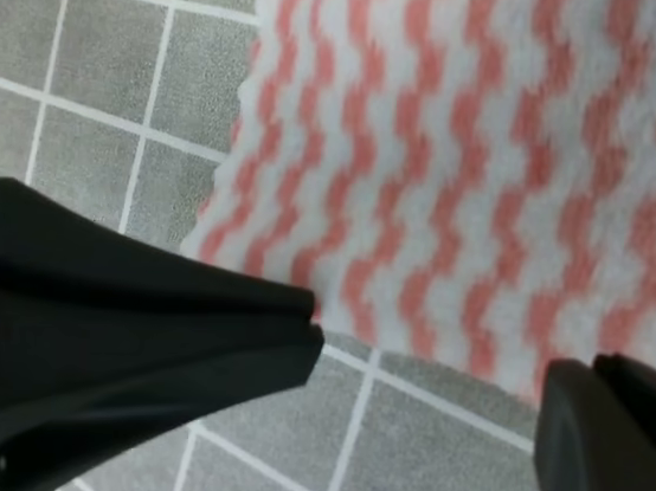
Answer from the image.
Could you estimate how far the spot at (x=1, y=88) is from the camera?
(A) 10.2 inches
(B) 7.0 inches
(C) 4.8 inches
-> A
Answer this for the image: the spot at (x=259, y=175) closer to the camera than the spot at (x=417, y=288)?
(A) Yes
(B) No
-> B
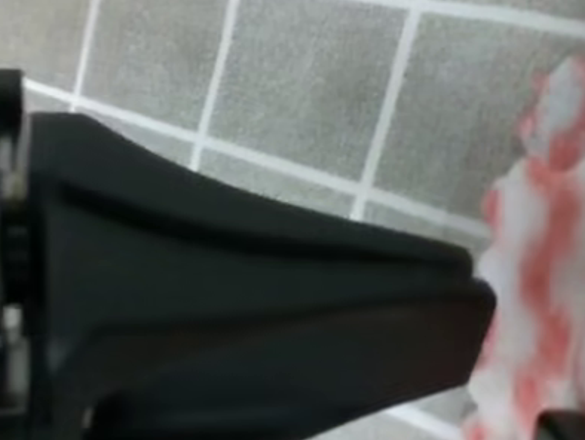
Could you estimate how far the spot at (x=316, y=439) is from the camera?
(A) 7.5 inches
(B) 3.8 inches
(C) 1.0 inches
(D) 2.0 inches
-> A
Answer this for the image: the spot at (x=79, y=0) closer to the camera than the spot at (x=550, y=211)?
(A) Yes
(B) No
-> B
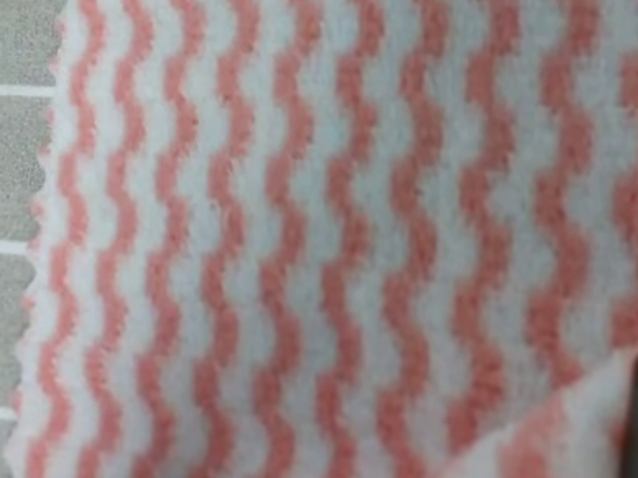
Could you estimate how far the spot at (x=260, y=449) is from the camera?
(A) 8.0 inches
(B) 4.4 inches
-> A
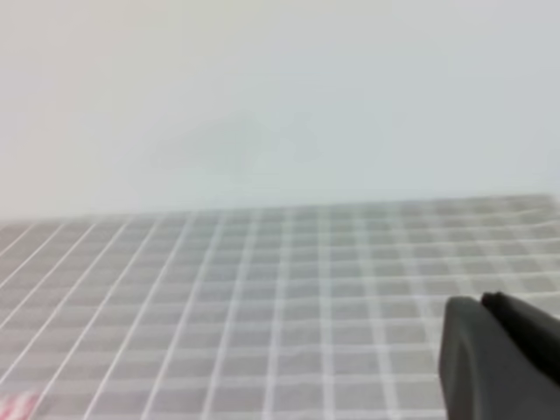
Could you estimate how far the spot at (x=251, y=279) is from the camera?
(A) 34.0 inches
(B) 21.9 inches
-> B
